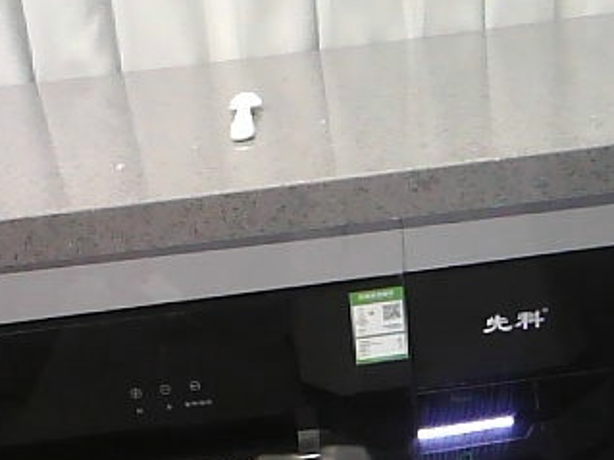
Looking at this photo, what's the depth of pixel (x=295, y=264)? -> 73.3 cm.
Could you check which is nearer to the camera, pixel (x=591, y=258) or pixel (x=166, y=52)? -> Pixel (x=591, y=258).
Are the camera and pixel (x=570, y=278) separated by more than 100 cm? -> Nope.
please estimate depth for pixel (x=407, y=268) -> 75.2 cm.
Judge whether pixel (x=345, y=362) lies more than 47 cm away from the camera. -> Yep.
